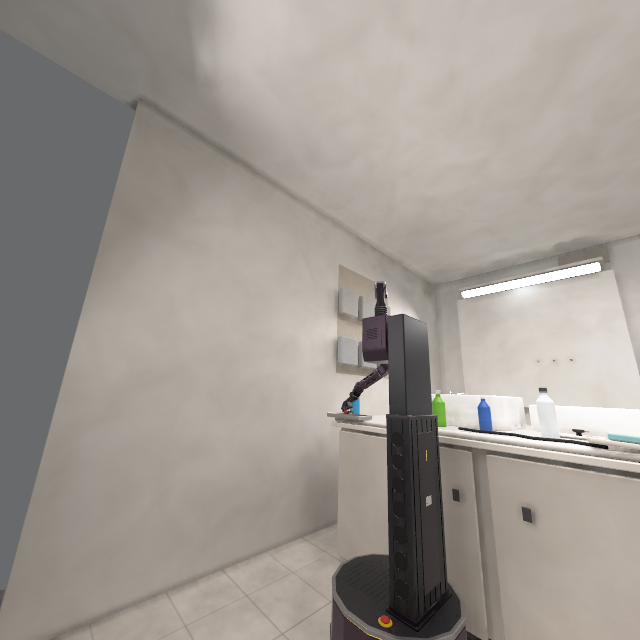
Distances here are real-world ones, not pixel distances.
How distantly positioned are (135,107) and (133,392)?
5.770 feet

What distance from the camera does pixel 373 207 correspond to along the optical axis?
260.6 cm

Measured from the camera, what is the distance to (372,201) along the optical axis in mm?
2526

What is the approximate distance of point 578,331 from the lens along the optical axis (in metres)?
2.928

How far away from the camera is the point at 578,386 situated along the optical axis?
2.842m

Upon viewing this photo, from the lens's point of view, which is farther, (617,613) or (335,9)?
(335,9)

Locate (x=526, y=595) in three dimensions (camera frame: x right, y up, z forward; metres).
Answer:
(0.789, -1.053, 1.068)

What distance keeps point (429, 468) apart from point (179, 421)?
1.315 m

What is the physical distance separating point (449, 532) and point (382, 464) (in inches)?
16.64

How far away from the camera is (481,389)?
11.371ft

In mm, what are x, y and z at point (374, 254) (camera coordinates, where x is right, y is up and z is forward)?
(639, 768, 3276)

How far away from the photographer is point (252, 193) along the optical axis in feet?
7.159

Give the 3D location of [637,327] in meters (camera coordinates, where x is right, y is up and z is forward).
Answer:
(3.084, -0.073, 2.714)

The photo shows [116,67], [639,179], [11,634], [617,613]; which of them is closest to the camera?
[617,613]

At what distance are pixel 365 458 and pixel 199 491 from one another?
97.6 cm

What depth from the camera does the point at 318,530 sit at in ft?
6.932

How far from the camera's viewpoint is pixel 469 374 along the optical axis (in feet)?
11.811

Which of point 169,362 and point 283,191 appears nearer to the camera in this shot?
point 169,362

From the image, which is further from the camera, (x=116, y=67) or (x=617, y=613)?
(x=116, y=67)

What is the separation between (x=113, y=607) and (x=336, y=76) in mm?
2858

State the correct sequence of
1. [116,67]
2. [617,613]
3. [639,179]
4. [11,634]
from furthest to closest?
1. [639,179]
2. [116,67]
3. [11,634]
4. [617,613]

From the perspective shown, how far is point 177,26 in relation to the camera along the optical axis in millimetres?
1361

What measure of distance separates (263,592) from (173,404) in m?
1.078
